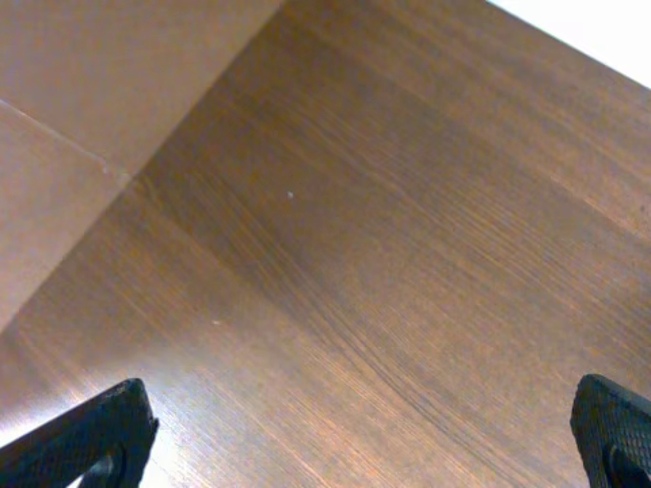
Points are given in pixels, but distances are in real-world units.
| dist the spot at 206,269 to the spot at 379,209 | 19.8 centimetres |
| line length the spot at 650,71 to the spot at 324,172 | 35.7 centimetres |
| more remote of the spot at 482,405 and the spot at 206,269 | The spot at 206,269 |
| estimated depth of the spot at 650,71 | 42.1 centimetres |
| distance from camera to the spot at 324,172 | 49.0 centimetres |
